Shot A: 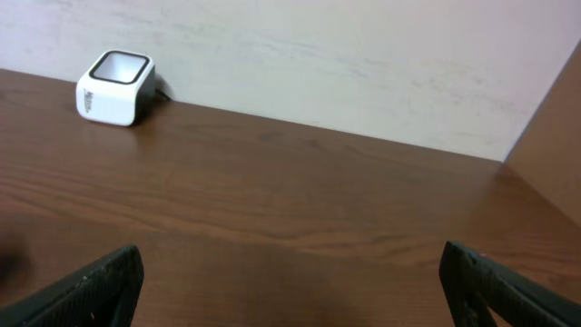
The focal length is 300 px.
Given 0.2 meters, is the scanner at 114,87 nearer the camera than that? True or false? False.
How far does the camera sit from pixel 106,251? 0.268 meters.
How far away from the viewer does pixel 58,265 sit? 0.247 meters.
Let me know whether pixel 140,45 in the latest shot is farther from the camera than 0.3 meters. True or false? True.
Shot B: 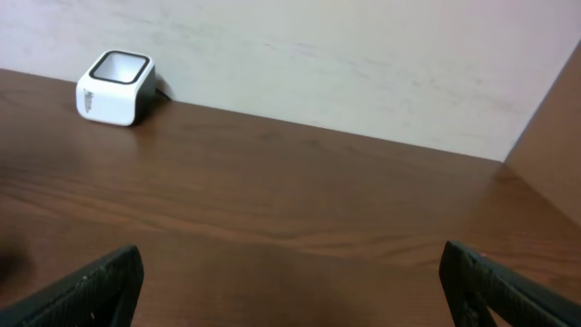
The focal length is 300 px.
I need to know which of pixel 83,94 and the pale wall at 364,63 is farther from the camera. The pale wall at 364,63.
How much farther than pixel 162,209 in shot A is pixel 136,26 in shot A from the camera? 0.198 meters.
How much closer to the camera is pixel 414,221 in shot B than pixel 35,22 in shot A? 0.137 meters.
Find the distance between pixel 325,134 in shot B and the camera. 0.576 meters.
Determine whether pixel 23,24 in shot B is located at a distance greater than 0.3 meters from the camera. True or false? True.
